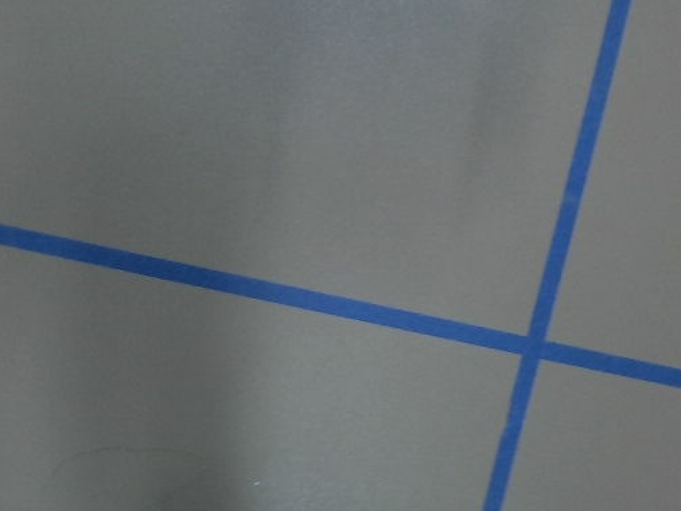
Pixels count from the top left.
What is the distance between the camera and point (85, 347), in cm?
31.0 centimetres
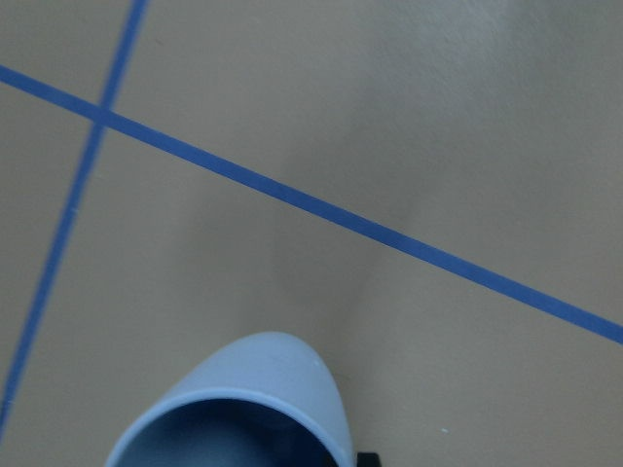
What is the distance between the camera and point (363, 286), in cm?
26.7 centimetres
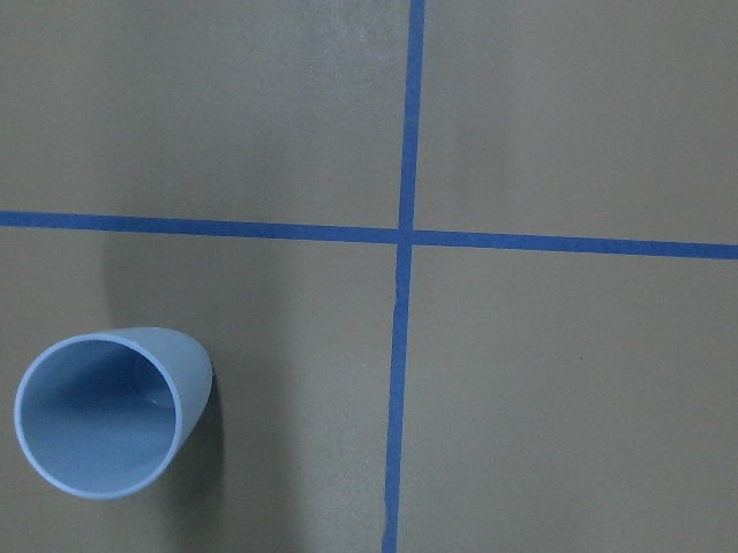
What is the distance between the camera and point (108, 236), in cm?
35.3 centimetres
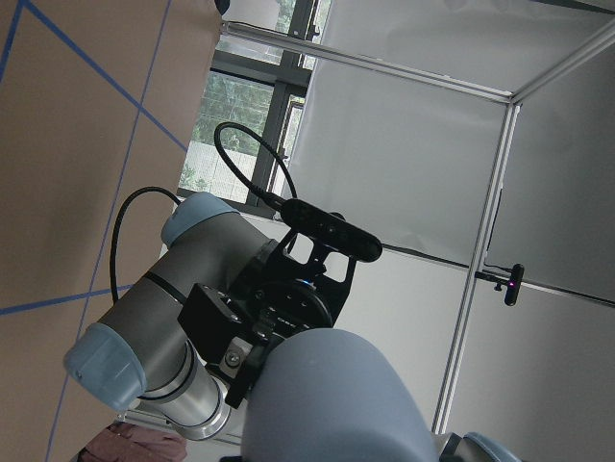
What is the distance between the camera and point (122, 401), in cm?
40.0 centimetres
